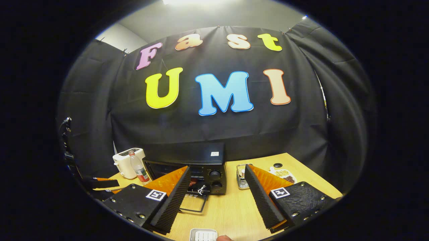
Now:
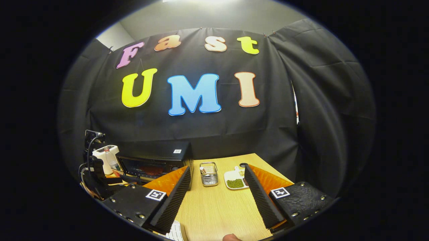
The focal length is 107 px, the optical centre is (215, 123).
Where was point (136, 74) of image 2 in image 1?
[159, 74]
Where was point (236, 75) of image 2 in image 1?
[264, 72]
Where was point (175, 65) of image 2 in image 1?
[201, 64]
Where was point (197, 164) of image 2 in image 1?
[233, 166]
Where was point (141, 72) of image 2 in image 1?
[165, 72]
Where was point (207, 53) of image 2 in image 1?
[231, 50]
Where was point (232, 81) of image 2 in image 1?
[261, 78]
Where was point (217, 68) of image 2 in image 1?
[245, 66]
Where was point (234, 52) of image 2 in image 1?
[258, 49]
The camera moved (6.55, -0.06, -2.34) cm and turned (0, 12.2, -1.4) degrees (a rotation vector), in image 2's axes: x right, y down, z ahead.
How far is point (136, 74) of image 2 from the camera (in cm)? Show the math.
In image 1: (159, 74)
Lens distortion: too large to triangulate
Depth ~ 56.3 cm
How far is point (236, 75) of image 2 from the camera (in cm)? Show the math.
In image 1: (264, 72)
Lens distortion: too large to triangulate
Depth ~ 68.3 cm
